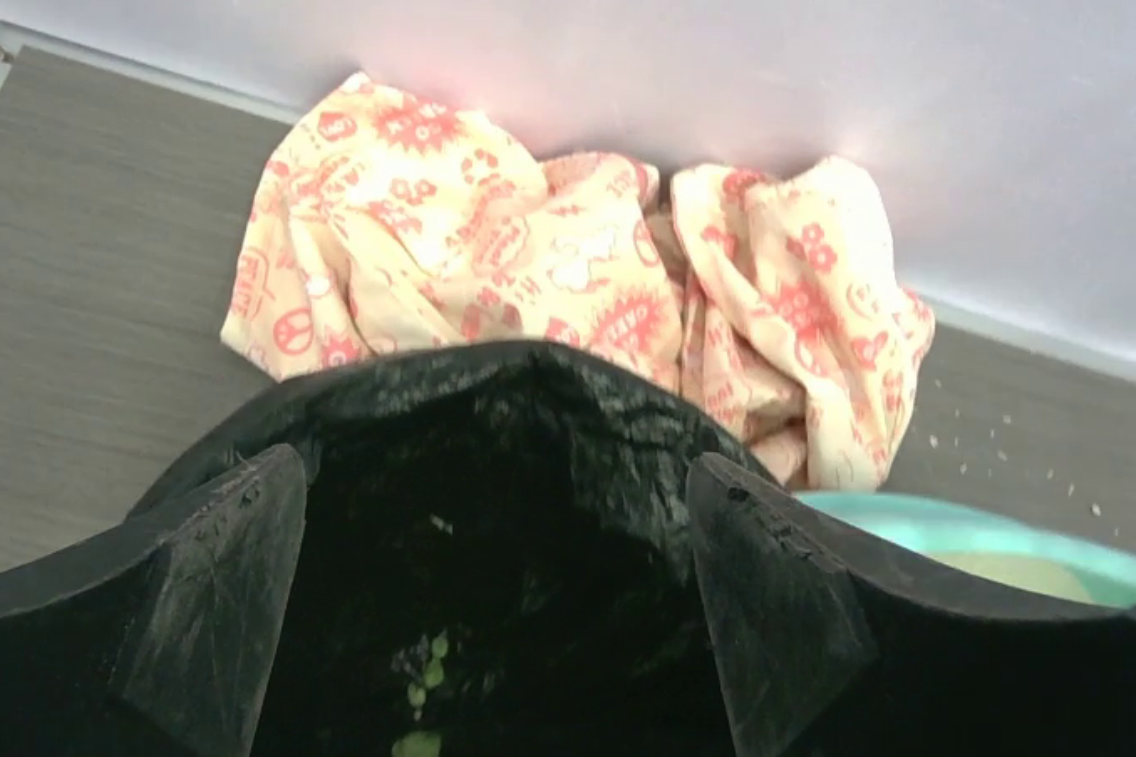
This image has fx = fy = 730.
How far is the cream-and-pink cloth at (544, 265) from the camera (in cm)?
50.3
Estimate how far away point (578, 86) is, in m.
0.460
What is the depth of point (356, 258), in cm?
42.4
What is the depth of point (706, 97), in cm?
45.2
